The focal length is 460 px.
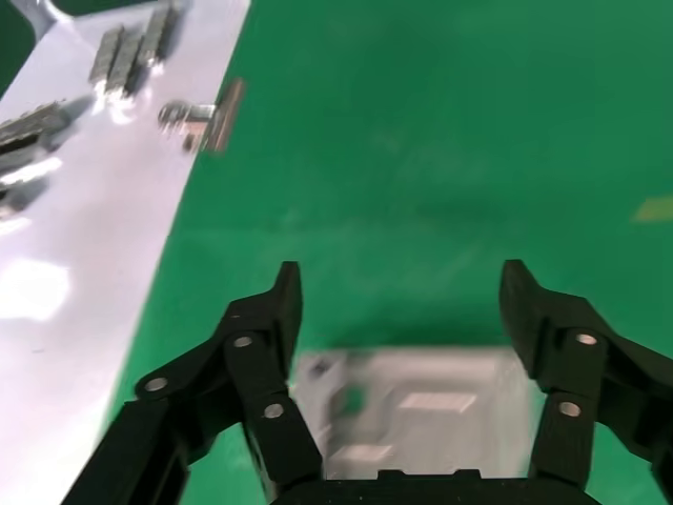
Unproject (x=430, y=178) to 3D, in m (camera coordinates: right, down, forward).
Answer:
(0.058, -0.046, 0.280)

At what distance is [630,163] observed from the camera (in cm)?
24.2

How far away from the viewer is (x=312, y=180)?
0.310 meters

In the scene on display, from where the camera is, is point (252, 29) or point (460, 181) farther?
point (252, 29)

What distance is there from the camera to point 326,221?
0.956 ft

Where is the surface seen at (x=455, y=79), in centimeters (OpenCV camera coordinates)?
(8.2, -11.8, 30.8)

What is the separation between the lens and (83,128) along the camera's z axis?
59.1 centimetres

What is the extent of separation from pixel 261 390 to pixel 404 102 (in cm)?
26.0

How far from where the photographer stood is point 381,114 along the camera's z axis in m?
0.316

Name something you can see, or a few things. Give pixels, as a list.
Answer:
- plate (416, 405)

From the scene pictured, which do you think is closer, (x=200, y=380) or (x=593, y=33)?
(x=200, y=380)

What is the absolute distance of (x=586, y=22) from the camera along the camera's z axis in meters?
0.293

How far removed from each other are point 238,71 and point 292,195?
145mm

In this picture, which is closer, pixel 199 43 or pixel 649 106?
pixel 649 106

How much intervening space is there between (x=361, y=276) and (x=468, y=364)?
79 mm

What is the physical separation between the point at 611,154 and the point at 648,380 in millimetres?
193

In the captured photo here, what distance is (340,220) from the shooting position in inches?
11.35

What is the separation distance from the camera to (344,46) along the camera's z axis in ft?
1.172
